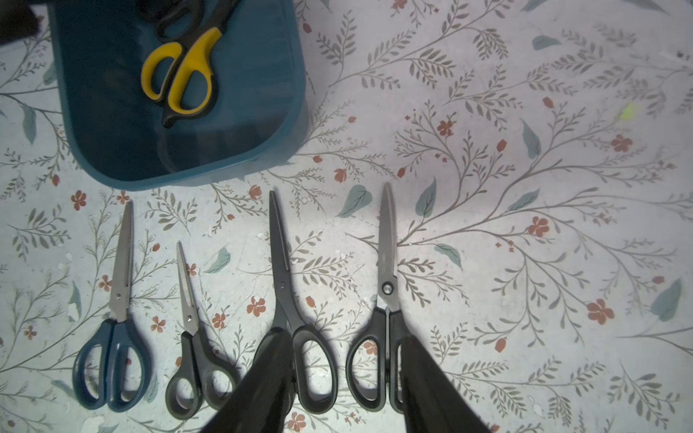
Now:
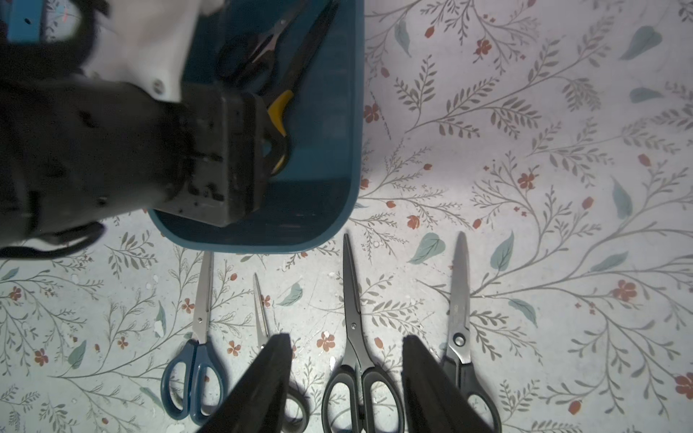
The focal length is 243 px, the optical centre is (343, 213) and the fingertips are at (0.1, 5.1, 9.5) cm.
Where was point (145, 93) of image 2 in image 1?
out of view
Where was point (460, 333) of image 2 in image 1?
[388, 282]
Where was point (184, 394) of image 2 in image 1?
[100, 380]
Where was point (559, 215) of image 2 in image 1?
[477, 159]
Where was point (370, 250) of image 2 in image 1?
[299, 207]
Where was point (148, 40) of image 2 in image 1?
out of view
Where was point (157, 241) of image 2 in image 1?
[69, 216]
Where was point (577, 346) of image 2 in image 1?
[499, 284]
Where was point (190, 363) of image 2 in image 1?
[106, 345]
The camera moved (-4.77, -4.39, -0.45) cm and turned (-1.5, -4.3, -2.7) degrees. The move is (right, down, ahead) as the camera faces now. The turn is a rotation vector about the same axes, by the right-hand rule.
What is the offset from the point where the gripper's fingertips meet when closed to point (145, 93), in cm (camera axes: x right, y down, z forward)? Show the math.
Match in image 1: out of view, so can't triangulate
Estimated depth ≈ 11.8 cm
Right of the camera ≈ -9.6 cm
Down from the camera ≈ -5.4 cm
Offset = (right, down, depth) - fingertips = (-9.6, -5.4, 11.8) - (0.1, 5.1, 9.5) = (-9.7, -10.5, 2.3) cm
Between the fingers? no
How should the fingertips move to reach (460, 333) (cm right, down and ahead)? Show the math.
Match in image 1: (388, 282)
Lens distortion: small
Corrected for the turn = (388, 282) rotated by (1.5, 4.3, 2.7) degrees = (404, 279)
Disparity in x = 404 - 460 = -56 px
Pixels from centre = 404 - 343 = 61 px
Depth = (focal length · move right - pixels from centre · move ahead) / disparity = (243 · (-4.77) - 61 · (-0.45)) / (-56) = (-1159.11 - (-27.45)) / (-56) = -1131.66 / (-56) = 20.2 cm
Right of the camera ≈ 9.8 cm
Down from the camera ≈ 9.4 cm
Offset = (right, down, depth) - fingertips = (9.8, 9.4, 20.2) - (0.1, 5.1, 9.5) = (9.7, 4.3, 10.7) cm
Between the fingers? no
